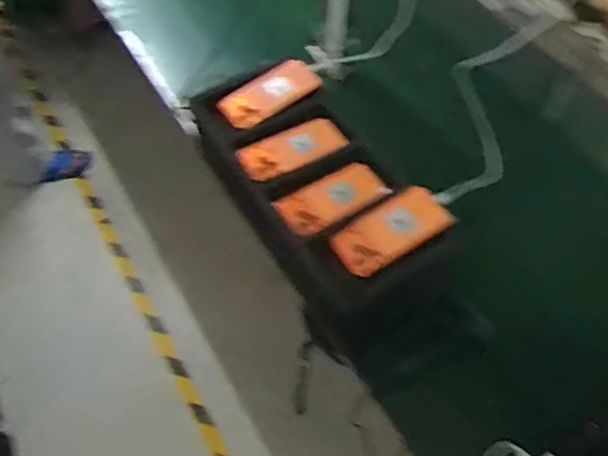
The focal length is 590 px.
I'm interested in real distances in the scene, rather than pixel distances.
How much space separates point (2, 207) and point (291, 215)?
5.491 ft

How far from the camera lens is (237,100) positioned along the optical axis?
1.03m

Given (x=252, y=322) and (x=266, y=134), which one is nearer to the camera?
(x=266, y=134)

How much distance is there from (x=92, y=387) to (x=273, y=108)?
3.644 ft

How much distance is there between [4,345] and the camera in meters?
1.73

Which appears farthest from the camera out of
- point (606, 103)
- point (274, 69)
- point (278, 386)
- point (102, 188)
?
point (102, 188)

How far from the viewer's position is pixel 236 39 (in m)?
1.38

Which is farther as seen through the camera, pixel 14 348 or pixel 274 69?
pixel 14 348

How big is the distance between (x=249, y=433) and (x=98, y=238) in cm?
84.5

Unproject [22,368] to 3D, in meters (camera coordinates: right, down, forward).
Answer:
(-0.825, 0.413, 1.717)

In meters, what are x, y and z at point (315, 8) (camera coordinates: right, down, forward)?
(0.026, -0.513, 1.368)

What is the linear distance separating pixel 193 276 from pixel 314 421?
635 mm

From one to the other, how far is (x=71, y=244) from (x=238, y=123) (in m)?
1.15

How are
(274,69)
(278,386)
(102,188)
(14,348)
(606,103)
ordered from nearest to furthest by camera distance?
(606,103) < (274,69) < (278,386) < (14,348) < (102,188)

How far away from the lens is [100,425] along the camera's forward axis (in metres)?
1.64

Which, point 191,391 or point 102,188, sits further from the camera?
point 102,188

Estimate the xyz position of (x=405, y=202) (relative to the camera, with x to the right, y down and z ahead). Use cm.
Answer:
(15.3, -3.8, 88.7)

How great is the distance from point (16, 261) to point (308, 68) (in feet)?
4.27

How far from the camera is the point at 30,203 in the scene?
2.05 metres

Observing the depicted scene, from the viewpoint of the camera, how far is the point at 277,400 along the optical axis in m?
1.54

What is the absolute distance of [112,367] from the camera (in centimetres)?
172.8

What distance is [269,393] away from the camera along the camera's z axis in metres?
1.56

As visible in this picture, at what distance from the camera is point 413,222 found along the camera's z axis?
2.873 ft
